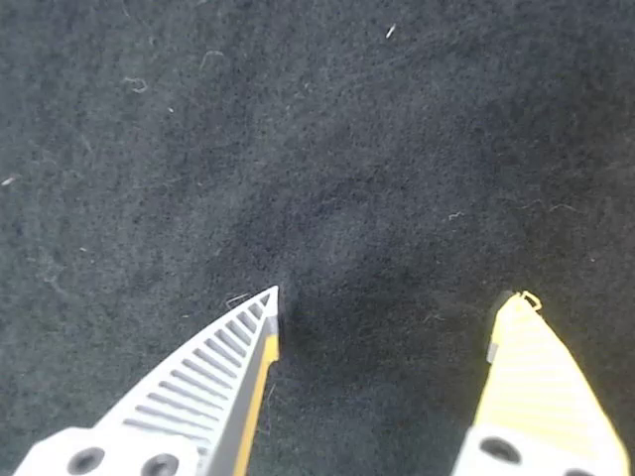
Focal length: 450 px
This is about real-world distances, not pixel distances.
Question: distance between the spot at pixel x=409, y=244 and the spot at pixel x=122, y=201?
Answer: It comes to 0.080 meters.

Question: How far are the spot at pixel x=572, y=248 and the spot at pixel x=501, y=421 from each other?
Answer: ~0.065 meters

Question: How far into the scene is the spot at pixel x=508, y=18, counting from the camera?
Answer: Close to 0.119 meters.

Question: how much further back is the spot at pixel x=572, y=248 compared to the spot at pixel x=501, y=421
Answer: That's about 0.043 meters.

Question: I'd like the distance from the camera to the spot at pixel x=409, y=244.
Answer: The spot at pixel x=409, y=244 sits about 0.126 meters away.

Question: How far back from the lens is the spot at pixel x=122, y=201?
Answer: Roughly 0.124 meters from the viewpoint.

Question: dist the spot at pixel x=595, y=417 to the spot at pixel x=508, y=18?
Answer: Approximately 0.098 meters.

